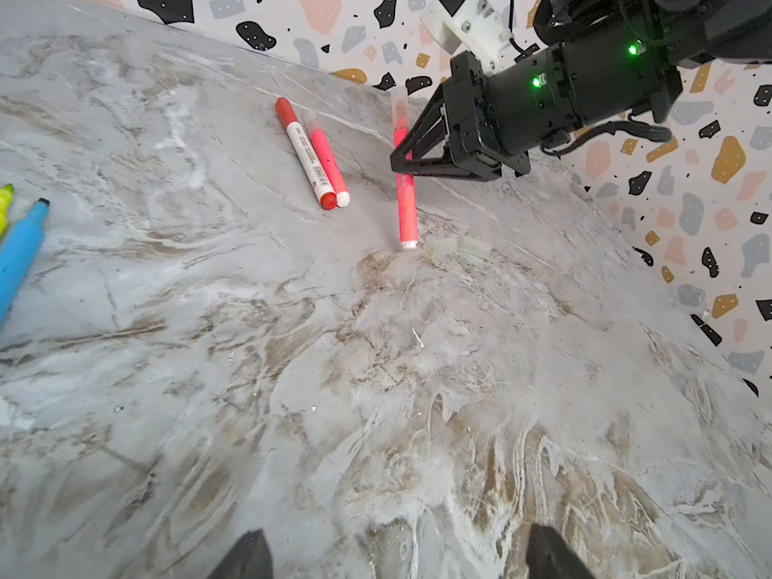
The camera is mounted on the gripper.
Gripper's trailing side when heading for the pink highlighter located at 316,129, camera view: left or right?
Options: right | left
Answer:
right
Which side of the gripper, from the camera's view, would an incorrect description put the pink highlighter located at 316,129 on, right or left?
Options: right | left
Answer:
right
